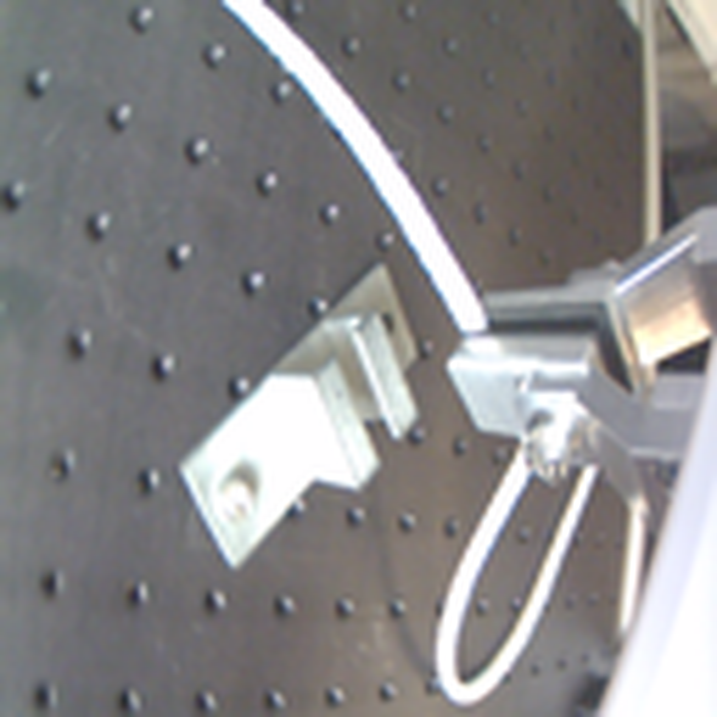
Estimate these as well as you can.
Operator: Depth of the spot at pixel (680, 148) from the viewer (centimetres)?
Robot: Approx. 44.1 centimeters
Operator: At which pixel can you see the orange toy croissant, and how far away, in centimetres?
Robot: I can't see the orange toy croissant here.
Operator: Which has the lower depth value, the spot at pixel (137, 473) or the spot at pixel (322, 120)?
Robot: The spot at pixel (137, 473)
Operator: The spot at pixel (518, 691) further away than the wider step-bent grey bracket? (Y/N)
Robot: Y
